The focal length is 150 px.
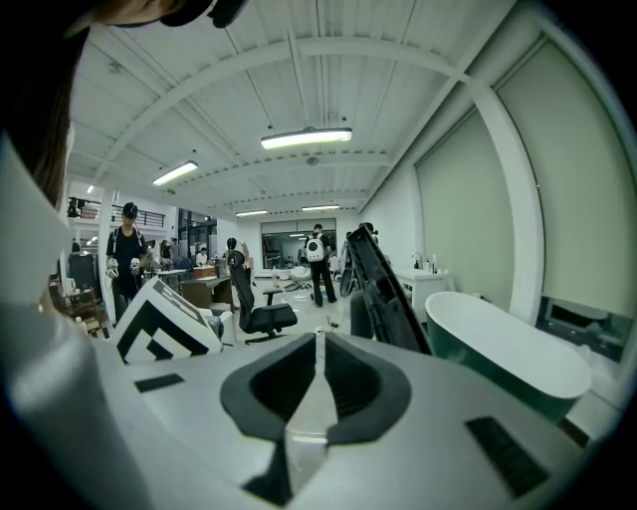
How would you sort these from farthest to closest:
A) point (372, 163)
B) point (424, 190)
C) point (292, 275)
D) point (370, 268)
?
1. point (292, 275)
2. point (372, 163)
3. point (424, 190)
4. point (370, 268)

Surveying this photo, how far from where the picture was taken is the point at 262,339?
1530 mm

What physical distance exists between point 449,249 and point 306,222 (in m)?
3.914

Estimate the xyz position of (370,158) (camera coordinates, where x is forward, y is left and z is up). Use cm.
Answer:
(242.9, -95.5, 183.4)

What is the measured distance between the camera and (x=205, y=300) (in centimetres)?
178.3

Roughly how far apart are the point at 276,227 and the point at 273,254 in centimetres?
87.4

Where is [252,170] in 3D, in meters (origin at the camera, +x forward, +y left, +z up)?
(2.529, 1.299, 1.671)

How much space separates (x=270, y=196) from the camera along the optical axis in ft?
14.201

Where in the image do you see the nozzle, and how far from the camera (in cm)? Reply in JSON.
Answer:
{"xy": [385, 292], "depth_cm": 18.1}

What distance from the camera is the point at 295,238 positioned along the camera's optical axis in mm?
4719

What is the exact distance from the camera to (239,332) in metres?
1.787

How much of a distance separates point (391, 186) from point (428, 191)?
3.780 feet

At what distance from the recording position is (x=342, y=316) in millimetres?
2391

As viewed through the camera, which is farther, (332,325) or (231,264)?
(332,325)

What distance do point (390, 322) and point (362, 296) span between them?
0.182 ft

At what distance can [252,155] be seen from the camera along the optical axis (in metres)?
2.288

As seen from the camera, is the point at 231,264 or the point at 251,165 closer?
the point at 231,264

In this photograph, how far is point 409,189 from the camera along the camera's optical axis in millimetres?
2248
